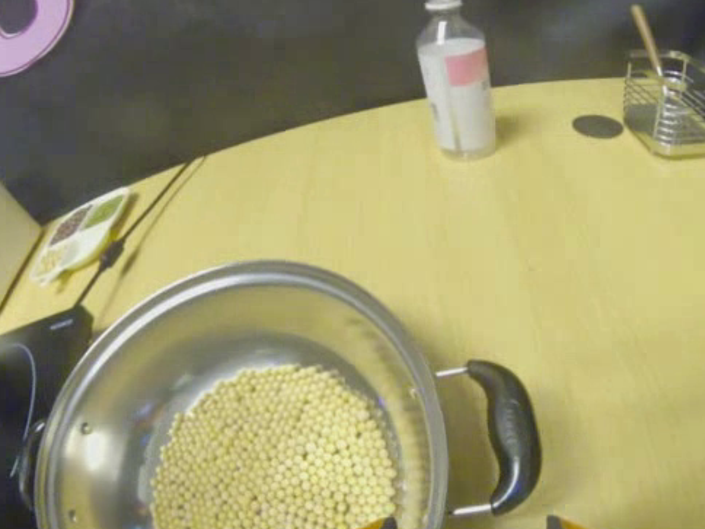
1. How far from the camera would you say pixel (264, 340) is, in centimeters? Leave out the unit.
31.9
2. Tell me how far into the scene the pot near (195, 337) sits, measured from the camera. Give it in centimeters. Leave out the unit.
31.7
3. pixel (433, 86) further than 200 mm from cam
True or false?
True
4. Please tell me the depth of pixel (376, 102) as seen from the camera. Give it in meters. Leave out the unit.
0.612
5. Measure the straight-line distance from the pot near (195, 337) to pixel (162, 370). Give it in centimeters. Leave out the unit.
4.1
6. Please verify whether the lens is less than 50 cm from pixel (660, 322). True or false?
True
